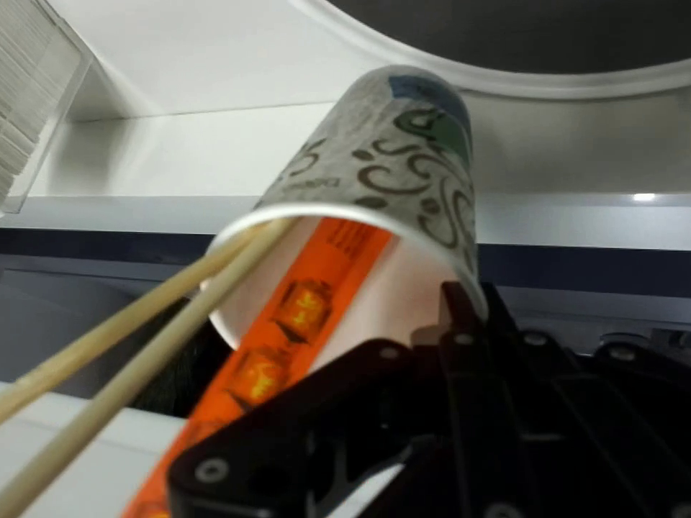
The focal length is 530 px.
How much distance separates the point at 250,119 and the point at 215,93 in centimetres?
4.1

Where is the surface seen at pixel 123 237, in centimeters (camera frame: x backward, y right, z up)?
(-82.2, -33.6, 3.2)

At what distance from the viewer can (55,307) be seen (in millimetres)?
1097

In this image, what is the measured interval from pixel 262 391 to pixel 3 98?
0.427m

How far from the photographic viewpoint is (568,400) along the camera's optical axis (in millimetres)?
95

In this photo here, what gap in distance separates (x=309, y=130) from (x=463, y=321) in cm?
39.1

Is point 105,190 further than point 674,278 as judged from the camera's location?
Yes

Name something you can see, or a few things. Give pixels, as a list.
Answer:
- orange packet (306,309)

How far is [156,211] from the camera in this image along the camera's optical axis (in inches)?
23.87

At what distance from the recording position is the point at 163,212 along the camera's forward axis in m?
0.606

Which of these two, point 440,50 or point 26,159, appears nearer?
point 440,50

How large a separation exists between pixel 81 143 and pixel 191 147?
166mm

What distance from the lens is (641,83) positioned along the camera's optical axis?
0.363 metres

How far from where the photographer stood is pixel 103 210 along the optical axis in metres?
0.637

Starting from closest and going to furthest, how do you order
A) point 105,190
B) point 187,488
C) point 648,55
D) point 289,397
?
point 187,488, point 289,397, point 648,55, point 105,190

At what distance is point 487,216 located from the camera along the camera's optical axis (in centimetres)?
44.9

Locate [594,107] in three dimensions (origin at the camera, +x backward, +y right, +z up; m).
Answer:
(-0.395, 0.190, 0.116)

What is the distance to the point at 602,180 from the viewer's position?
386 millimetres
